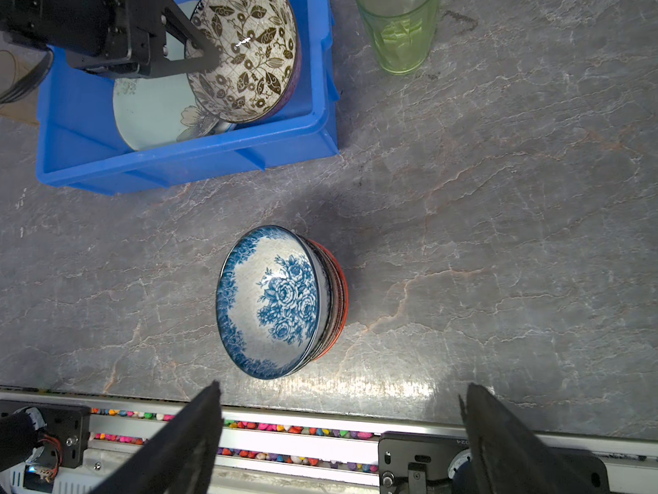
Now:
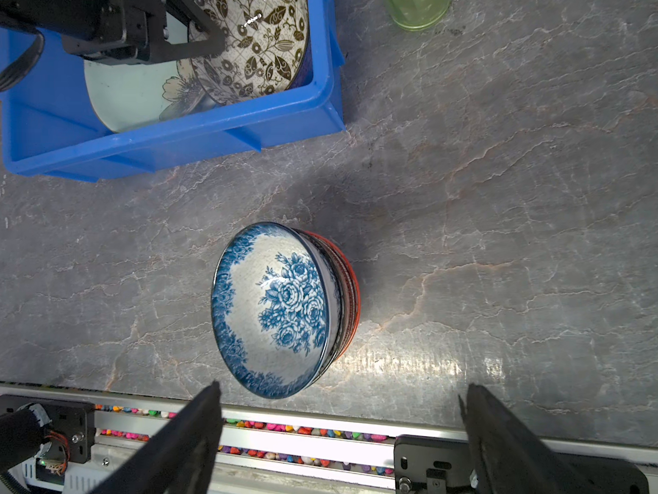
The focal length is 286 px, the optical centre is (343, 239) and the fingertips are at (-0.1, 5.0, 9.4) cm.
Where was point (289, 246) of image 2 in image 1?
[287, 249]
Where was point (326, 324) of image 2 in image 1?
[317, 316]
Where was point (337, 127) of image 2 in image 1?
[332, 151]
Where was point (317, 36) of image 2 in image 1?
[316, 76]
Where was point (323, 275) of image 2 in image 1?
[316, 274]
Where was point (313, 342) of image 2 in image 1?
[305, 334]
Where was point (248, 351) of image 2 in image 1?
[247, 342]
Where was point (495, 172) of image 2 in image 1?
[466, 191]
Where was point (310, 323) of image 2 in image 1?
[303, 318]
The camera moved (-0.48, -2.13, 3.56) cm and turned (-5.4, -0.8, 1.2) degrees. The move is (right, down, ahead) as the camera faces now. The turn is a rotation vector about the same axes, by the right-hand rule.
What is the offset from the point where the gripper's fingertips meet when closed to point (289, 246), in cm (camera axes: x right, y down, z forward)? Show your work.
Match in image 1: (287, 249)
Lens distortion: small
Without the rotation = (287, 249) rotated by (5.4, 0.8, -1.2) degrees = (291, 223)
Disparity in y = 223 - 246 = -23 px
Pixels from centre = 223 - 239 = -16 px
Depth = (focal length * move down - pixels from centre * move ahead) / disparity = (286 * (-2.13) - (-16) * 3.56) / (-23) = (-609.18 - (-56.96)) / (-23) = -552.22 / (-23) = 24.0 cm
Right of the camera = (x - centre x) * depth / focal length = (289 - 343) * 24.0 / 286 = -4.5 cm
Down from the camera = (y - centre y) * depth / focal length = (246 - 239) * 24.0 / 286 = 0.6 cm
Offset = (right, down, depth) - fingertips = (-4.5, 0.6, 24.0) - (-0.1, 5.0, 9.4) = (-4.4, -4.4, 14.6) cm
If I closed now, would that point be between the fingertips? no
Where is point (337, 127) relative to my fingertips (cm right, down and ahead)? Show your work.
Match in image 1: (332, 151)
Lens distortion: small
Without the rotation = (332, 151) rotated by (5.4, 0.8, -1.2) degrees = (333, 121)
Disparity in y = 121 - 127 = -6 px, too small to triangulate
Depth ≈ 28.8 cm
Right of the camera ≈ -0.6 cm
Down from the camera ≈ -10.5 cm
Offset = (right, down, depth) - fingertips = (-0.6, -10.5, 28.8) - (-0.1, 5.0, 9.4) = (-0.5, -15.5, 19.4) cm
If I closed now, would that point be between the fingertips? no
